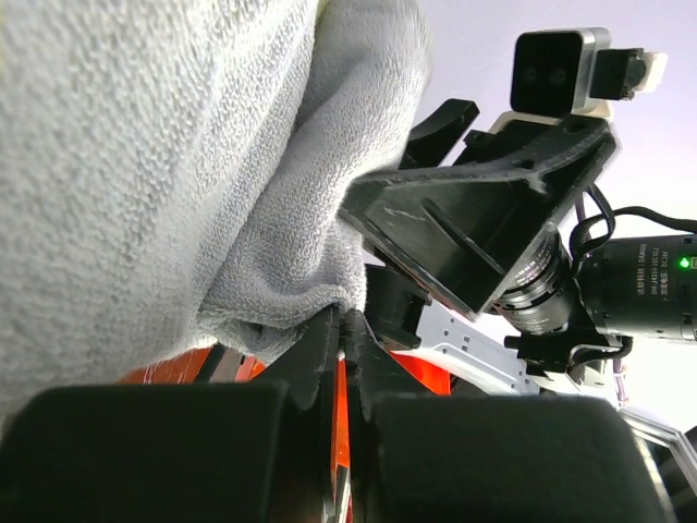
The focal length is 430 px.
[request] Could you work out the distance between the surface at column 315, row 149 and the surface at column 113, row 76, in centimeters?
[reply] 7.2 centimeters
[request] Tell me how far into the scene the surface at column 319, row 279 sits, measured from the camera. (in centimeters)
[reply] 13.9 centimeters
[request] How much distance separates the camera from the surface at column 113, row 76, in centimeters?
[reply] 7.5 centimeters
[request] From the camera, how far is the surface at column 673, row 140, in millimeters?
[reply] 581 millimeters
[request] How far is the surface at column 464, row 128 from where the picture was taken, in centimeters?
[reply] 23.8 centimeters
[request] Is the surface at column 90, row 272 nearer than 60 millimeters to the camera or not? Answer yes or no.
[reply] no
